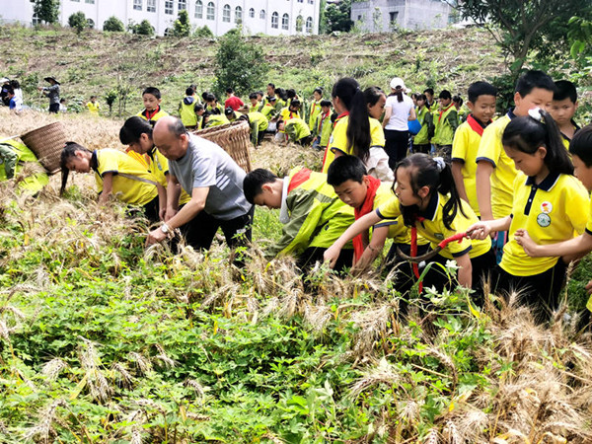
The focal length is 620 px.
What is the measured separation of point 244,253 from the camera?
4.13 m

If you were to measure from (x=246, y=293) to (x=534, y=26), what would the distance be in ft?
27.5

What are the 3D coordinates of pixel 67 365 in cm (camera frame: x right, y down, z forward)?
(-105, 66, 287)

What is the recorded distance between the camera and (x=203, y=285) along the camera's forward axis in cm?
387

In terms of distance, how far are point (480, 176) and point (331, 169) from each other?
1.01m

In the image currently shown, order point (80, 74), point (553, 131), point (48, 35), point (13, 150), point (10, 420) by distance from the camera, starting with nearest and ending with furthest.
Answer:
point (10, 420) < point (553, 131) < point (13, 150) < point (80, 74) < point (48, 35)

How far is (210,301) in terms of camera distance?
3.66 m

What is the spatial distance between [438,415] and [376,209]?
1.49 metres

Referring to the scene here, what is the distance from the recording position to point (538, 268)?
3.23 meters

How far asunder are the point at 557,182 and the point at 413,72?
70.3 feet

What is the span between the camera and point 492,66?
2194cm

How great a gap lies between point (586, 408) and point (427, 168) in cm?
141

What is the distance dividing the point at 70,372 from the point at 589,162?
2.51 m

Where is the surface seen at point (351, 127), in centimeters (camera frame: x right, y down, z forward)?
(43, -72, 476)

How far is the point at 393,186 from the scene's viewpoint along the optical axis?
3.53 meters

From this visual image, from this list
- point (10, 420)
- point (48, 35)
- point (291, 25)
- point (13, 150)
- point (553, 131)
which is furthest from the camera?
point (291, 25)

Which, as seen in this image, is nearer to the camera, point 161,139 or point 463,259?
point 463,259

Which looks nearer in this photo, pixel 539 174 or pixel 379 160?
pixel 539 174

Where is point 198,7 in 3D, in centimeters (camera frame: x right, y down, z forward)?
(-862, -1904, 5506)

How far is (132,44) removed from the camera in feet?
121

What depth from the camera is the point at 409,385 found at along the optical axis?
2.51 m

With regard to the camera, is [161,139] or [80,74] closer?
[161,139]

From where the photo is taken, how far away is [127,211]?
532cm
